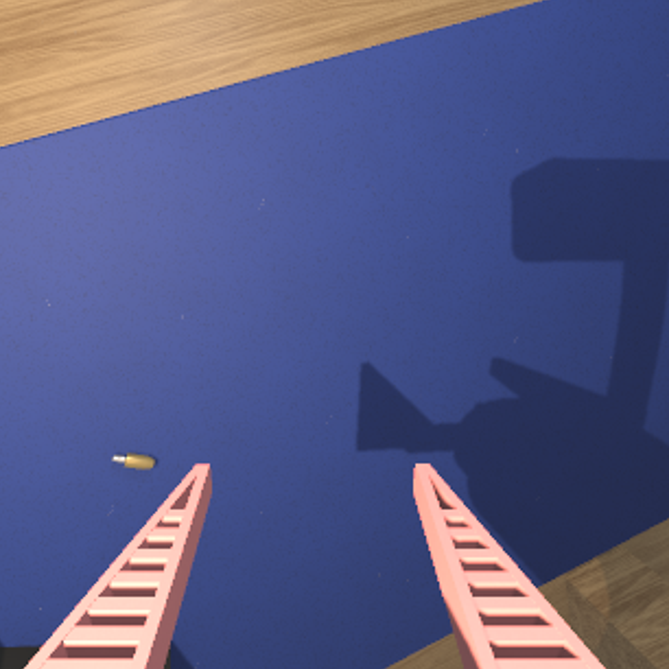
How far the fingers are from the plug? approx. 12.2 inches
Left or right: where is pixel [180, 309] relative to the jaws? left
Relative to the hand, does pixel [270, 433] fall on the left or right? left
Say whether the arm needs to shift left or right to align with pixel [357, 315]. right
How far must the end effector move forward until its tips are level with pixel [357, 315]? approx. 11.5 inches
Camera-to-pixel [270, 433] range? approx. 18.1 inches
